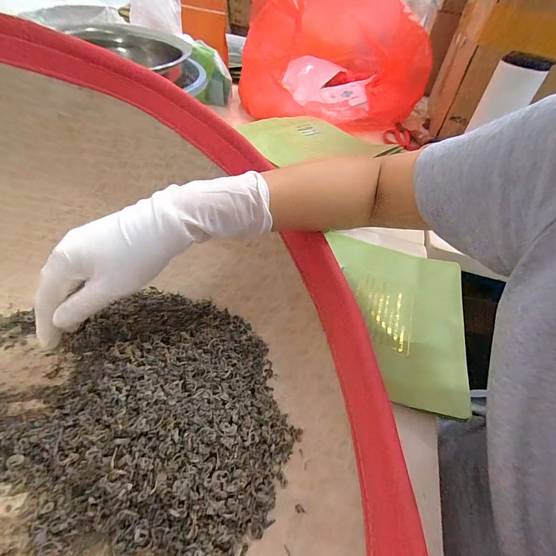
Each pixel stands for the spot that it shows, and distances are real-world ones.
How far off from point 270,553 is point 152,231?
240 millimetres

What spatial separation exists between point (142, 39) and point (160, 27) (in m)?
0.145

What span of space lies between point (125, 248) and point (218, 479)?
17.5cm

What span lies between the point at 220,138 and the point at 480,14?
23.96 inches

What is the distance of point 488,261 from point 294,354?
19.1 cm

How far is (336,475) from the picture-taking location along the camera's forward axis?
0.260 m

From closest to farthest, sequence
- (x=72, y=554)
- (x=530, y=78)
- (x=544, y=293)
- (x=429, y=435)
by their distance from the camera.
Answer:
1. (x=544, y=293)
2. (x=72, y=554)
3. (x=429, y=435)
4. (x=530, y=78)

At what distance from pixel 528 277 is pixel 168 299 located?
31.6cm

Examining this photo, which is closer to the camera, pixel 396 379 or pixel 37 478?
pixel 37 478

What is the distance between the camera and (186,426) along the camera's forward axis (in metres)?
0.247

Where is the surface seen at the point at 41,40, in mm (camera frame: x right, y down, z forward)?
(-256, -260, 356)

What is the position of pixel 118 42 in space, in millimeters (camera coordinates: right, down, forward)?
(-304, -453, 623)

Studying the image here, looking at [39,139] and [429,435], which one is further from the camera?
[39,139]

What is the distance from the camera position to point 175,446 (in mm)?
240

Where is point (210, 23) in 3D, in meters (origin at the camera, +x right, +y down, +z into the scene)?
(-0.167, -0.645, 0.809)

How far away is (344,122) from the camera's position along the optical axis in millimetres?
732

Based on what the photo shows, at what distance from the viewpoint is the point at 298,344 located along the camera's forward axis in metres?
0.330

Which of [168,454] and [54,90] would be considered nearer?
[168,454]

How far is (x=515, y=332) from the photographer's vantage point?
0.213 meters

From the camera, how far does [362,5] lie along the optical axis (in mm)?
785

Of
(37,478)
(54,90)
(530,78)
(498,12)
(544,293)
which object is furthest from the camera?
(498,12)

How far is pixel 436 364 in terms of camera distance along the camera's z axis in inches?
13.22

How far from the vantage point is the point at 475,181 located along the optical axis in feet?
0.779
